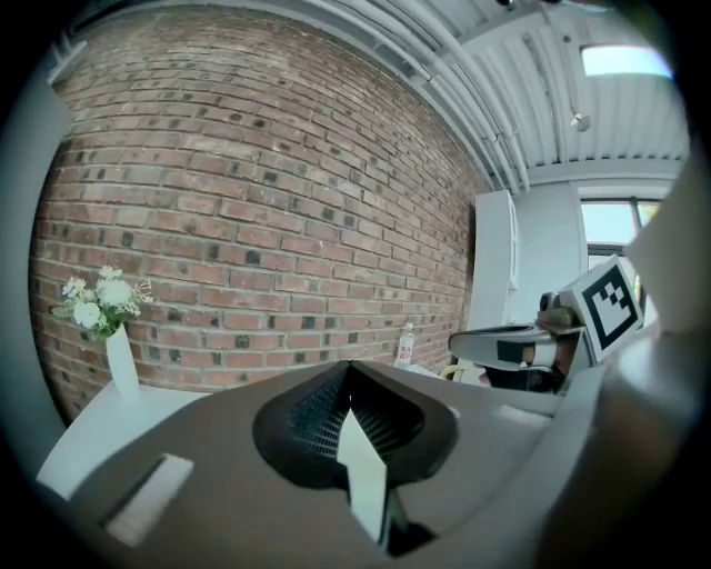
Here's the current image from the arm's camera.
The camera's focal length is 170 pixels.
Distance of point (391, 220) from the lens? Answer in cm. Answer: 66.1 cm
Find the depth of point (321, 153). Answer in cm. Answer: 47.8 cm
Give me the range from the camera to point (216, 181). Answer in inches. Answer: 13.0 in
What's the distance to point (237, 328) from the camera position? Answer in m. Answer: 0.396 m
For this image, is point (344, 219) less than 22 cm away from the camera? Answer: no
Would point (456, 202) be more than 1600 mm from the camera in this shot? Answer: no
